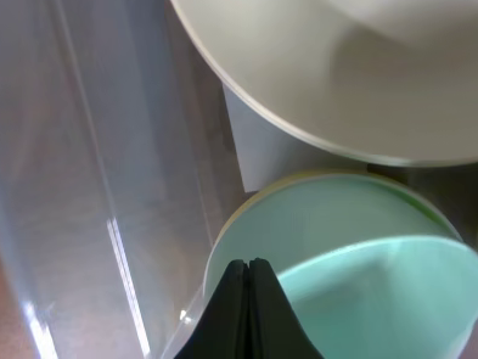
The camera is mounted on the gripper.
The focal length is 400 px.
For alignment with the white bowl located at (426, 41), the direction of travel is right.
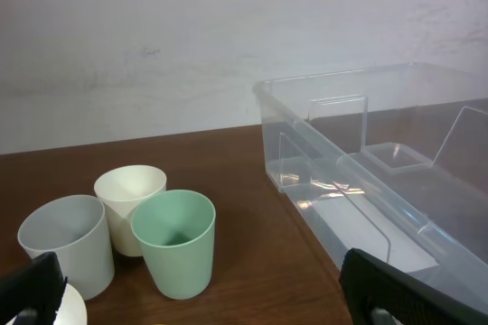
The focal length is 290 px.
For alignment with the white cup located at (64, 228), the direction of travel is left.
